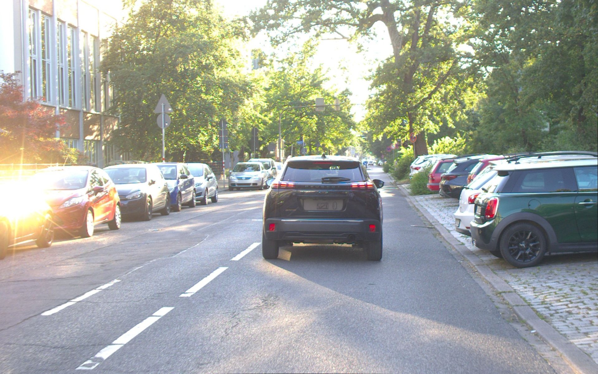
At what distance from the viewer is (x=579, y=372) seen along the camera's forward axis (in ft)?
25.5

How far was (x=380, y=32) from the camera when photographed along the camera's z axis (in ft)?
193

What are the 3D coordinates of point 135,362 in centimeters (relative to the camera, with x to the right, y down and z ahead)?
(-118, 130, 779)

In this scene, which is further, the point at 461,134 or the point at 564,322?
the point at 461,134

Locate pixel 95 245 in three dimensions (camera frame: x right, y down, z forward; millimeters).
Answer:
(-3577, 1095, 18917)

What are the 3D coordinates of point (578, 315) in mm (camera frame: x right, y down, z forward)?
(2809, 1313, 10659)

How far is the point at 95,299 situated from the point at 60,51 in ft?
145

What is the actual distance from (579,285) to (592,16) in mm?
8170

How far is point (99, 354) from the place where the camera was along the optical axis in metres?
8.20

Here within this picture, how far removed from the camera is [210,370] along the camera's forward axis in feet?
24.7

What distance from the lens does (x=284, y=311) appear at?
34.4 feet

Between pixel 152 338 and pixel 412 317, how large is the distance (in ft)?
8.71

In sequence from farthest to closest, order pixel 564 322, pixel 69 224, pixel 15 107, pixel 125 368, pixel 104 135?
pixel 104 135 → pixel 15 107 → pixel 69 224 → pixel 564 322 → pixel 125 368

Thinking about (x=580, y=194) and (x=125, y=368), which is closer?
(x=125, y=368)

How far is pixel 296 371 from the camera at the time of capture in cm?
752

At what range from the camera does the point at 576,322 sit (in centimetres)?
1015

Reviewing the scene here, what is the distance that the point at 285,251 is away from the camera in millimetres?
15250

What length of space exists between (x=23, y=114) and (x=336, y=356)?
3000cm

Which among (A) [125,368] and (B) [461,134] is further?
(B) [461,134]

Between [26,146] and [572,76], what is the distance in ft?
68.0

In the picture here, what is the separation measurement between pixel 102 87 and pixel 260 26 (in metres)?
9.87

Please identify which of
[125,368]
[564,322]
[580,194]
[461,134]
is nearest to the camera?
[125,368]

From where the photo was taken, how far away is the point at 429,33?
6211 cm
